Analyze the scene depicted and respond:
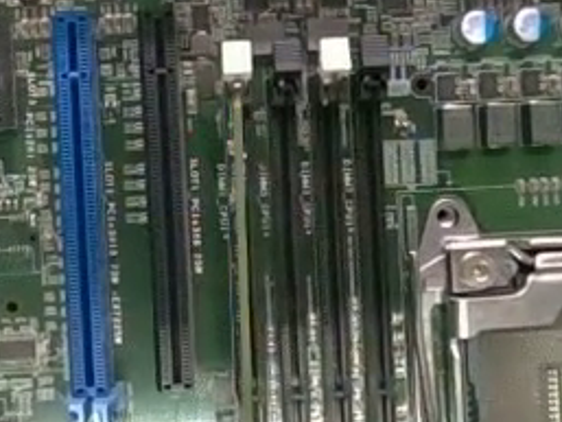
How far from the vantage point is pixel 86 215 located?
0.656 ft

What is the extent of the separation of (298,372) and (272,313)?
1.6cm

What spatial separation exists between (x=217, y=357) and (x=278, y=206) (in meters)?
0.040

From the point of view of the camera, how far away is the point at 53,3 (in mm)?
204

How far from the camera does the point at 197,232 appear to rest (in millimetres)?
210

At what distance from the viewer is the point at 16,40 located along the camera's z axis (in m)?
0.204

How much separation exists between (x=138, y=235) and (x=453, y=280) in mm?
76

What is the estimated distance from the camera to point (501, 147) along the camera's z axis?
214mm

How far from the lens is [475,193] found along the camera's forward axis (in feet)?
0.704

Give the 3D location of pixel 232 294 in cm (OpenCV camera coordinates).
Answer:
(-1.2, 2.0, 20.8)

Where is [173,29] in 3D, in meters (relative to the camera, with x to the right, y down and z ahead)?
(-0.025, -0.042, 0.195)

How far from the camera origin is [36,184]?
0.207m

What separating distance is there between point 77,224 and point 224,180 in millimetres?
37

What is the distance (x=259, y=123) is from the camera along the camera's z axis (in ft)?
0.682

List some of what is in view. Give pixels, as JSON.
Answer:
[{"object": "ram", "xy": [246, 305]}]
